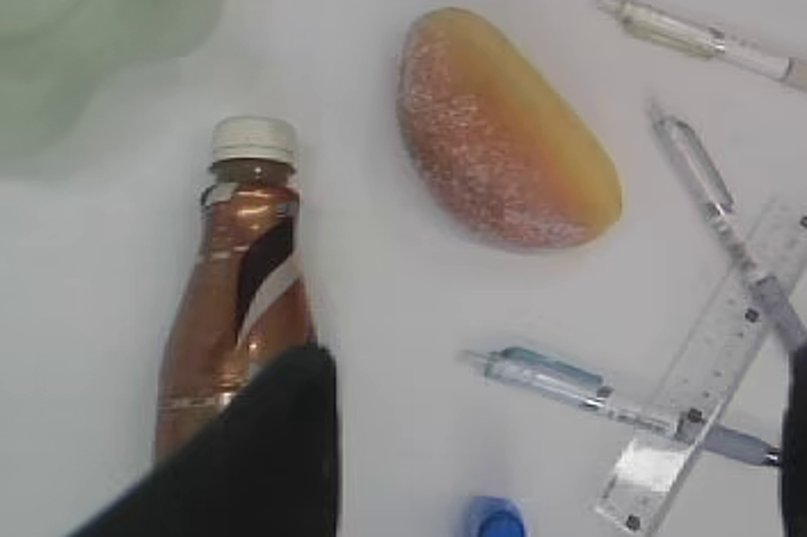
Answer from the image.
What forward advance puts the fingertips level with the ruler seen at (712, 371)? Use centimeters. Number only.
30.9

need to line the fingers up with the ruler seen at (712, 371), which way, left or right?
right

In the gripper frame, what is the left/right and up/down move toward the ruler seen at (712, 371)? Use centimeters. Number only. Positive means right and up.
[6.7, -19.5]

